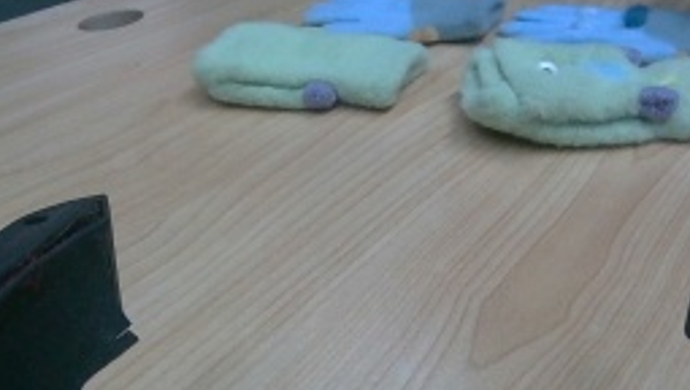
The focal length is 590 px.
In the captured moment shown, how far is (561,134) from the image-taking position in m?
0.243

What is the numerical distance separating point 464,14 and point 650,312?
0.228m

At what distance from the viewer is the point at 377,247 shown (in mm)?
204

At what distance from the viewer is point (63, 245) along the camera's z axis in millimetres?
77

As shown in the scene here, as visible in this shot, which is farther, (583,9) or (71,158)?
(583,9)

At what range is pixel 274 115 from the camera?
0.295 meters

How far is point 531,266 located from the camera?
0.625ft

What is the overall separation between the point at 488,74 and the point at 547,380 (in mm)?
148

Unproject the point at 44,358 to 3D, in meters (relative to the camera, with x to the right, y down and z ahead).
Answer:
(-0.037, 0.020, 0.072)

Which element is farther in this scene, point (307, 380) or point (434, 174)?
point (434, 174)

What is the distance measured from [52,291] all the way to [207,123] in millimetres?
227

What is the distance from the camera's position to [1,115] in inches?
12.79

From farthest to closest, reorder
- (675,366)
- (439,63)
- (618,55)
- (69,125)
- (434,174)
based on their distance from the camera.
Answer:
1. (439,63)
2. (69,125)
3. (618,55)
4. (434,174)
5. (675,366)

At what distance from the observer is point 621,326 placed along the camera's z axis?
16.7 centimetres

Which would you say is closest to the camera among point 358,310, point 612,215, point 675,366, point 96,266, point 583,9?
point 96,266

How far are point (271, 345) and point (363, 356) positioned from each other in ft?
0.090

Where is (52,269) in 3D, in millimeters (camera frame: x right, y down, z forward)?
(-37, 9, 74)

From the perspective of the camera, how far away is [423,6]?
14.75 inches

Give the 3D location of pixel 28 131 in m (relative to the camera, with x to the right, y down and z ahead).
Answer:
(-0.164, -0.033, 0.304)

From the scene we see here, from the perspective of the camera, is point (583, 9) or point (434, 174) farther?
point (583, 9)

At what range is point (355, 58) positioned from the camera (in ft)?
0.983

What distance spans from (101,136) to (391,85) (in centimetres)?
14.5

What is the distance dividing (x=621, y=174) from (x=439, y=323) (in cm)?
10.7
